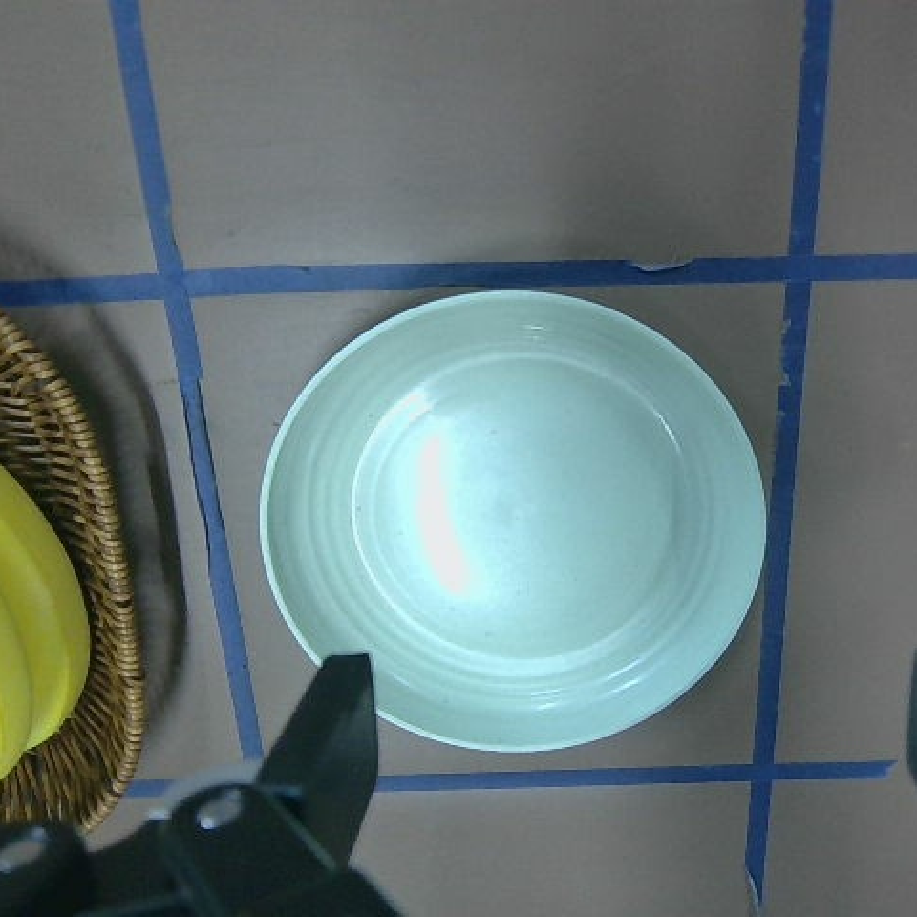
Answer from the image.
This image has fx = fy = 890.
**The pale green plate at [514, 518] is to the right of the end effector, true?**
no

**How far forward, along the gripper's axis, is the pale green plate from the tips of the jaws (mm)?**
The pale green plate: 206 millimeters.

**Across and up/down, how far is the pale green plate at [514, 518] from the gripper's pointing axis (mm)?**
You'd move 42 millimeters left and 30 millimeters down.

